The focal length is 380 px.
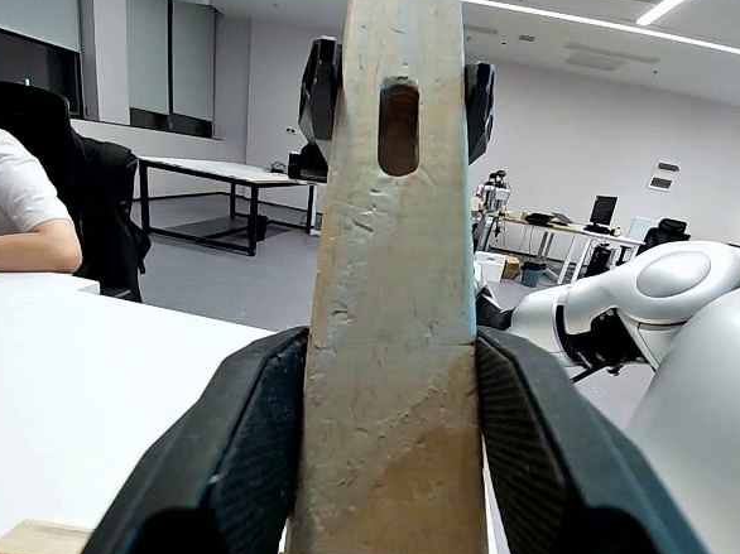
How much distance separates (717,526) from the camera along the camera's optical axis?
18.1 cm

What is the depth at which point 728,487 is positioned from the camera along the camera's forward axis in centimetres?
18.5

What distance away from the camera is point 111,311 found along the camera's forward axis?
27.29 inches

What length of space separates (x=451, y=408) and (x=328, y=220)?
2.11 inches

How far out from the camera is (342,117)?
0.108 m

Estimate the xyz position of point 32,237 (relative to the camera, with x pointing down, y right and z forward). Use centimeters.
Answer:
(-7.6, -67.6, 79.2)

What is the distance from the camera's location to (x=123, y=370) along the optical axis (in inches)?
21.03

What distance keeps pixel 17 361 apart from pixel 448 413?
658mm

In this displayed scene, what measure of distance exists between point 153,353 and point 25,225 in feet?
1.725

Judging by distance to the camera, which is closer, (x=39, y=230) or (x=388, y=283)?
(x=388, y=283)

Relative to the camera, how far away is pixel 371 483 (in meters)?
0.073

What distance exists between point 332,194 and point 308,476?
0.216ft

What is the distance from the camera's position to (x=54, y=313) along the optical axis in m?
0.648

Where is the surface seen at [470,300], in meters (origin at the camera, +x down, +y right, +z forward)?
(0.006, 0.023, 0.088)

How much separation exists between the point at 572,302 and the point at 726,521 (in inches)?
7.58

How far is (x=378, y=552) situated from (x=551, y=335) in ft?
1.088

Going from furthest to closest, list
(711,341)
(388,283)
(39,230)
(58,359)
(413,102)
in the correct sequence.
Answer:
(39,230) → (58,359) → (711,341) → (413,102) → (388,283)

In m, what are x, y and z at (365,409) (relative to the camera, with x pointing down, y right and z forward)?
(0.028, -0.001, 0.079)

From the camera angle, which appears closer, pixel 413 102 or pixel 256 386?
pixel 256 386

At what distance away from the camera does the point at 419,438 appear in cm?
7.6

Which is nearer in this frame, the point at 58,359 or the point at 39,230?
the point at 58,359

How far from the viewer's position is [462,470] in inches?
2.87

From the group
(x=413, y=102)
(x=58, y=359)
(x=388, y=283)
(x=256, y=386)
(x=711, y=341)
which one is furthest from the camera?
(x=58, y=359)
